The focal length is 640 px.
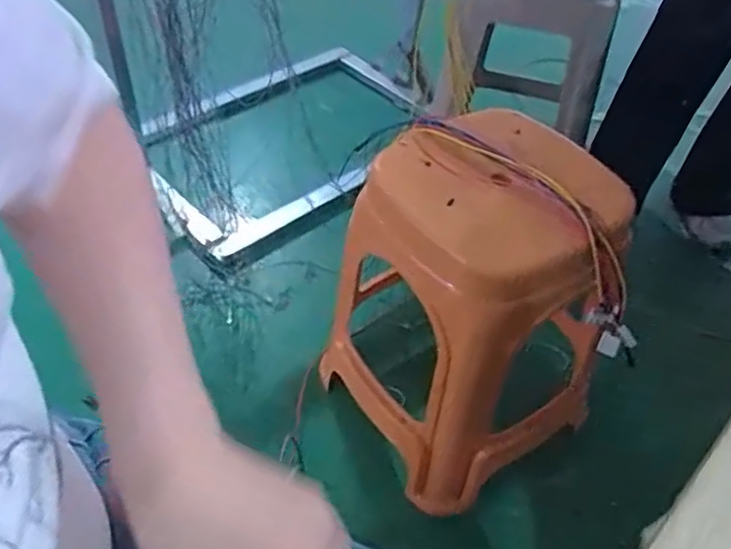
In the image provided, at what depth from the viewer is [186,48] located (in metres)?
0.937

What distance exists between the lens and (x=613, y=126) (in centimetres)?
162.2

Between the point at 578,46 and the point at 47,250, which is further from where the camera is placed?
the point at 578,46

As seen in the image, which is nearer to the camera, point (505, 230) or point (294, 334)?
point (505, 230)

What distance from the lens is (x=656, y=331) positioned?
4.079ft

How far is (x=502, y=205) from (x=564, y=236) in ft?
0.281

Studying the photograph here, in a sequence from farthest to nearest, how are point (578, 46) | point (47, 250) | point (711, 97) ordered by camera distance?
point (711, 97), point (578, 46), point (47, 250)

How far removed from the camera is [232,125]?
56.55 inches

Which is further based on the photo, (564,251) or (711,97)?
(711,97)

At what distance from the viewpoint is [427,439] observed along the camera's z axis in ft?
2.838

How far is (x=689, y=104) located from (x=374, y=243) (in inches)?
41.99

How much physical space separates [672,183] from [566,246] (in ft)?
2.901

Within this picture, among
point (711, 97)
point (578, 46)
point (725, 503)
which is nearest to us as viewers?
point (725, 503)

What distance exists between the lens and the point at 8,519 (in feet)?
0.815

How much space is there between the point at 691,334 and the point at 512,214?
0.684 metres

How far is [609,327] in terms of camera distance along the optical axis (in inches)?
29.45

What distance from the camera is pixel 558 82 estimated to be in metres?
1.359

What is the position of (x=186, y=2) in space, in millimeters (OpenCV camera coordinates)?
(-243, -369, 874)

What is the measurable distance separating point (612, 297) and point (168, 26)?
27.67 inches

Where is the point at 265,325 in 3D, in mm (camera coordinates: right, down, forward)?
(-186, 94, 1198)

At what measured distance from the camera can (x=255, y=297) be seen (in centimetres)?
120.4

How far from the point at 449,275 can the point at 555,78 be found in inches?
32.22

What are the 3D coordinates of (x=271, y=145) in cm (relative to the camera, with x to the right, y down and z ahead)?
(-21.0, -28.7, 143.8)
